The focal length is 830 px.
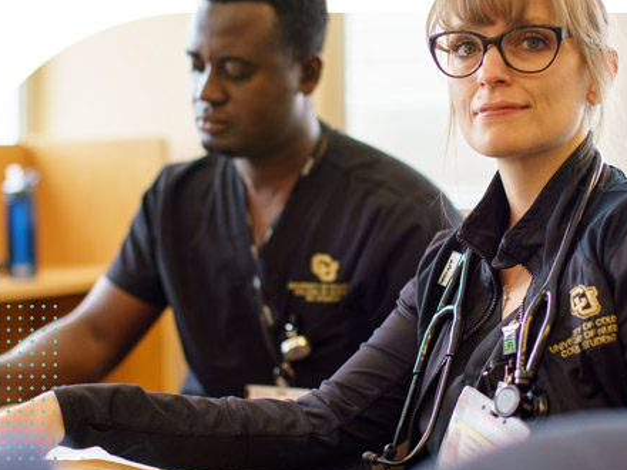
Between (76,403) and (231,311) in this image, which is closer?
(76,403)

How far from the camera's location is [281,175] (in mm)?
1198

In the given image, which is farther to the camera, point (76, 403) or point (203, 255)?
point (203, 255)

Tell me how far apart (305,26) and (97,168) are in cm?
110

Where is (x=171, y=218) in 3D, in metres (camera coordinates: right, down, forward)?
(-0.23, -0.03, 1.36)

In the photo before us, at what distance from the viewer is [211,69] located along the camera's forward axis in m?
1.06

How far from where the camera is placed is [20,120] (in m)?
1.22

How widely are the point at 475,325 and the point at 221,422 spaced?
0.31 metres

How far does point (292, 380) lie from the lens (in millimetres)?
1102

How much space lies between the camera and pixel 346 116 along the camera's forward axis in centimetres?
153

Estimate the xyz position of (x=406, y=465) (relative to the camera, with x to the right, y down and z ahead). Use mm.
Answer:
(101, 249, 892)

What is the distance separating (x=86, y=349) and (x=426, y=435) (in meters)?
0.58

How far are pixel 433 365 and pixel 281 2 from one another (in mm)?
493

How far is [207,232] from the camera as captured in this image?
4.26ft

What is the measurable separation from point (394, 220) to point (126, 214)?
0.94 metres

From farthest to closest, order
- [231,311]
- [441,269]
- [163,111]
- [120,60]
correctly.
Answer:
[163,111]
[120,60]
[231,311]
[441,269]

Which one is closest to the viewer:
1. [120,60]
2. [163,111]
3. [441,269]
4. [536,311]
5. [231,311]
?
[536,311]

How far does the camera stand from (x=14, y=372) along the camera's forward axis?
105 cm

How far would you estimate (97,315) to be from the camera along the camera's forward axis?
4.40 feet

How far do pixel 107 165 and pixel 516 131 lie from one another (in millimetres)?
1425

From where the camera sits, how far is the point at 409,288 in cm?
99

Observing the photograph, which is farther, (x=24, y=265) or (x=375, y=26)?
(x=24, y=265)

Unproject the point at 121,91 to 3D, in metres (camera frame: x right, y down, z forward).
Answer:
(-0.38, -0.29, 1.66)
